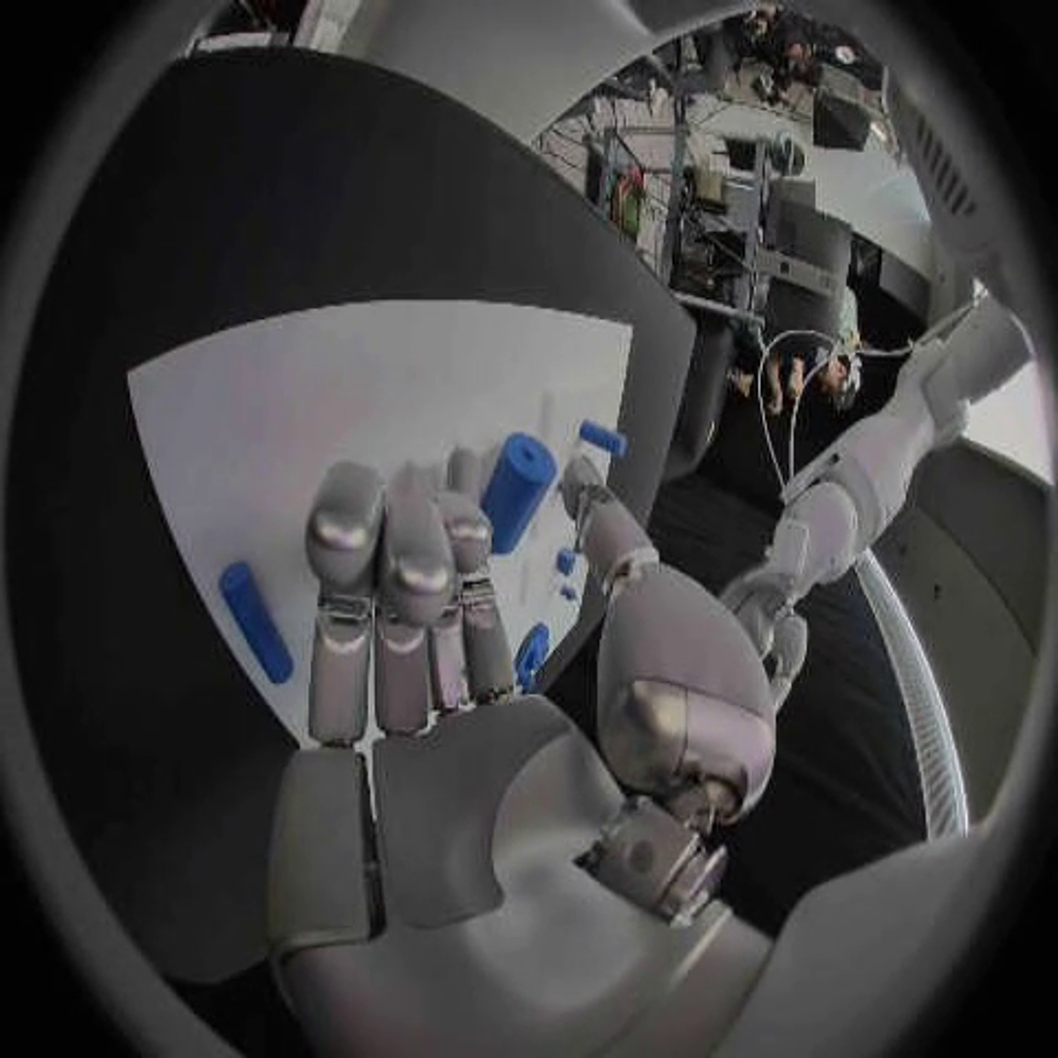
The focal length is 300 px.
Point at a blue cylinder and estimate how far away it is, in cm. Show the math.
Pixel: (523, 472)
Endpoints: (490, 483), (537, 506)
Apparent size = √((537 − 490)² + (506 − 483)²) = 52 px
True size ≈ 3.0 cm
Depth = focal length × true size ÷ apparent size = 300 × 3.0 ÷ 52 = 17.3 cm
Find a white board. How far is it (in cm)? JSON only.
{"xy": [309, 391], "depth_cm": 9.5}
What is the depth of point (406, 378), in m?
0.127
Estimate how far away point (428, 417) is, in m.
0.144
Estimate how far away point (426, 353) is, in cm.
12.9
